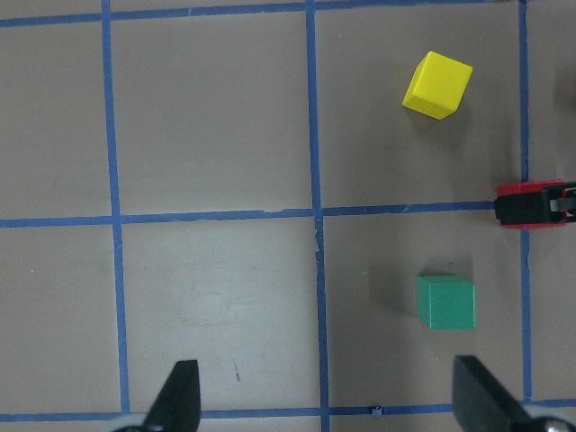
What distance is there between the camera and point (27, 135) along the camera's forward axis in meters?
0.49

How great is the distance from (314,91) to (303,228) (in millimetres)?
160

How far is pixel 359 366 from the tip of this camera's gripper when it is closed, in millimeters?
364

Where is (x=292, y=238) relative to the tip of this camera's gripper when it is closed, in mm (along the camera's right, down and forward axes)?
(-10, -32, 333)

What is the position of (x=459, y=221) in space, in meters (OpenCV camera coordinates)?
(0.197, 0.005, 0.487)

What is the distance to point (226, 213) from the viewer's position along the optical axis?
0.49 m

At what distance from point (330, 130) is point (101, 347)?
1.243 feet

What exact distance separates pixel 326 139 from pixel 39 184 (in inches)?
13.61

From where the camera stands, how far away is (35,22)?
1.608 ft

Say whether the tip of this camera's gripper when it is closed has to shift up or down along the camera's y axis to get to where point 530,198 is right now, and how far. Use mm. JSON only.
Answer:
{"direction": "up", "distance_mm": 75}

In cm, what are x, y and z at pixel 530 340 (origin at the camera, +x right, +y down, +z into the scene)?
(28.3, 14.5, 49.1)

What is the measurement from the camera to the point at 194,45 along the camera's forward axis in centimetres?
48.7

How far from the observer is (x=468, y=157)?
485 mm

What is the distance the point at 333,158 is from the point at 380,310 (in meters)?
0.19

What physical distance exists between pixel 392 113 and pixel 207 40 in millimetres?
232

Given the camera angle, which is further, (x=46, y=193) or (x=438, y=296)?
(x=46, y=193)

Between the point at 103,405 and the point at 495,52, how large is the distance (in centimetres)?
62.4

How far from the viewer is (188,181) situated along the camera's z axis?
0.49 metres

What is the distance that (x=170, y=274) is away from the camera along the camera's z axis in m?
0.50

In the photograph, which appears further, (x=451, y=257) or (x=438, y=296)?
(x=451, y=257)

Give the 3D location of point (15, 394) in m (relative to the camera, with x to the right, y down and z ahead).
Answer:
(-0.337, 0.217, 0.508)

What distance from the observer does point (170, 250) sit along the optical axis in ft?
1.63

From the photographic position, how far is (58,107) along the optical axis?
1.619ft

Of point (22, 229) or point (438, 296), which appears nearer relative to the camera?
point (438, 296)

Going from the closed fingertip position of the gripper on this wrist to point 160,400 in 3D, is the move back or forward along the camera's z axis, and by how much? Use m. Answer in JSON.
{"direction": "back", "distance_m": 0.042}
